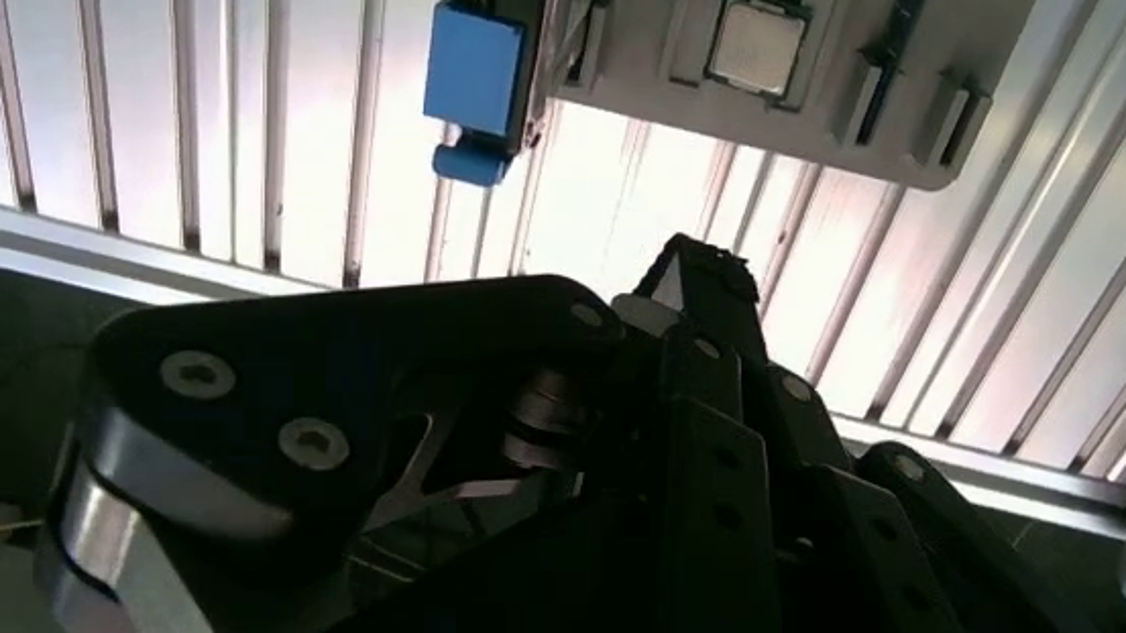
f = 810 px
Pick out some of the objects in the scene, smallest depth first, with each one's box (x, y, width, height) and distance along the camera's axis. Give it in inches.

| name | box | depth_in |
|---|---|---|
| blue plastic block | [424, 0, 99, 136] | 7.4 |
| blue plastic block | [432, 140, 77, 47] | 7.9 |

